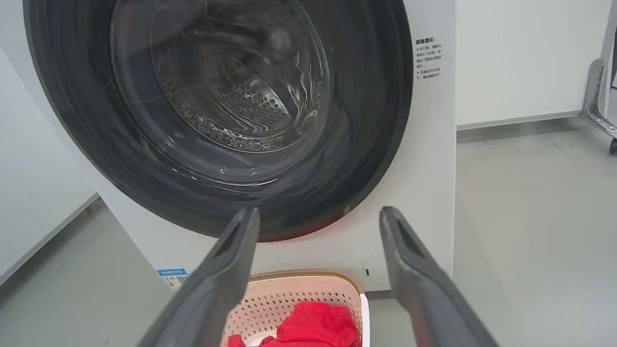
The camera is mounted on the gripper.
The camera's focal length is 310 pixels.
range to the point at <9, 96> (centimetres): 108.8
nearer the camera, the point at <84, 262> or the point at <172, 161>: point at <172, 161>
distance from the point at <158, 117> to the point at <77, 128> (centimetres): 11.2
